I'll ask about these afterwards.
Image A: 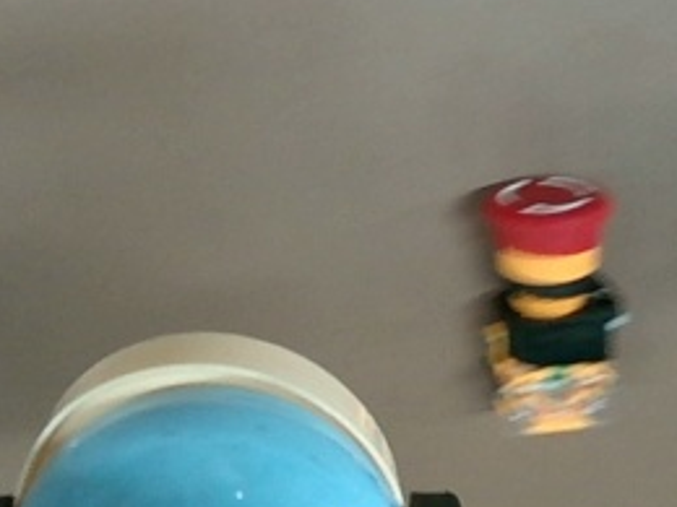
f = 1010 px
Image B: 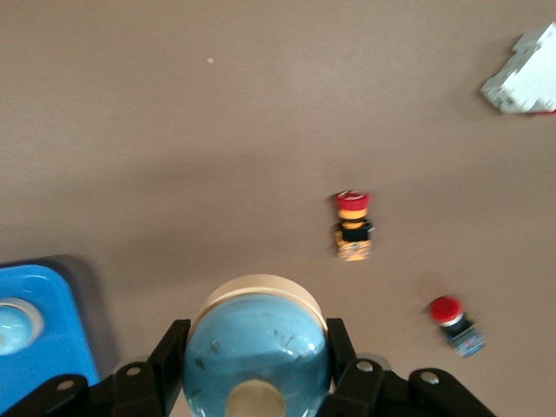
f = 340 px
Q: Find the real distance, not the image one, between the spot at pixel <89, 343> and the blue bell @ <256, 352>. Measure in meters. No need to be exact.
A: 0.41
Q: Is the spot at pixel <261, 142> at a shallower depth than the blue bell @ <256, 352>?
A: no
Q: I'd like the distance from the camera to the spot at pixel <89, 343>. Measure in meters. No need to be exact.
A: 0.43
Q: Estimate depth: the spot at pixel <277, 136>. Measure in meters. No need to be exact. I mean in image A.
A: 0.32
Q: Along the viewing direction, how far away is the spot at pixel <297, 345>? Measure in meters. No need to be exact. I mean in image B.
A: 0.12
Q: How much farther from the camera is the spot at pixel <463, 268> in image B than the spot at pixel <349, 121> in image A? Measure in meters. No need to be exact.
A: 0.11
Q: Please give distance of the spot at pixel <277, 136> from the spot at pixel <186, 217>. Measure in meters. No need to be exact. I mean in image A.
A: 0.04
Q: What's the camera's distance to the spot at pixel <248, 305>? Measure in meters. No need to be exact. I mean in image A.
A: 0.34
